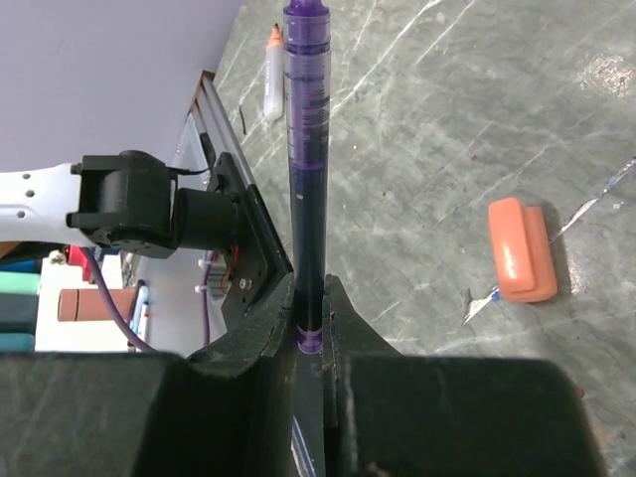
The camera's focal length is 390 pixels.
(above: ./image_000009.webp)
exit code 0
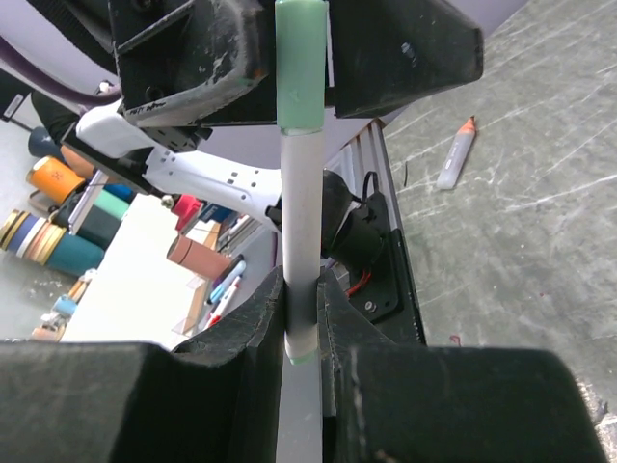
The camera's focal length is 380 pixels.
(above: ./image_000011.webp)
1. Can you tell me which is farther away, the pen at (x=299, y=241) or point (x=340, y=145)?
point (x=340, y=145)
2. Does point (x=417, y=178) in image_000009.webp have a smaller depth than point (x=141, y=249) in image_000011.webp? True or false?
True.
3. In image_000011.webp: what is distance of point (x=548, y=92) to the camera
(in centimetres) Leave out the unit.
40.5
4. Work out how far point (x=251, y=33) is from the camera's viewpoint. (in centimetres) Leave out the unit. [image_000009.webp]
47.2
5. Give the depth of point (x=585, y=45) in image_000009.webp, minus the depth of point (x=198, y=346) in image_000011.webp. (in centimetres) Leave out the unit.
9.7
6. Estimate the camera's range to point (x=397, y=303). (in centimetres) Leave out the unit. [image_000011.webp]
41.1
